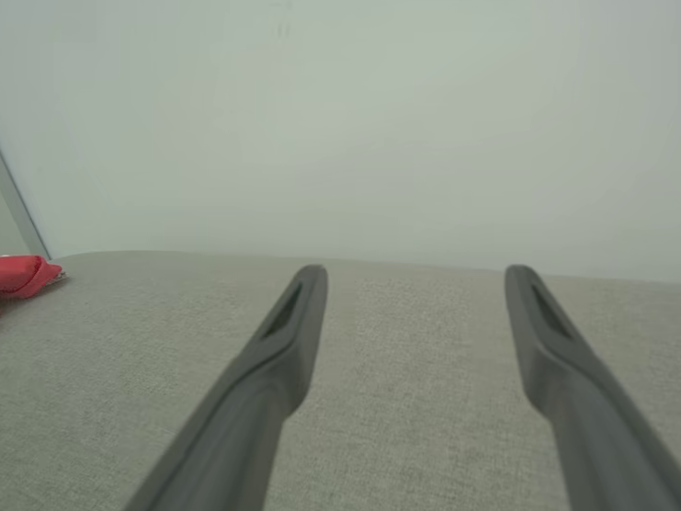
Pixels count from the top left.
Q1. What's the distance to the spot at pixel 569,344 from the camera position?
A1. 7.6 cm

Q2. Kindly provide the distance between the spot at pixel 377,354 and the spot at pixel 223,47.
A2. 53.4 cm

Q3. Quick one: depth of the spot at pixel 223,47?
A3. 66.3 cm

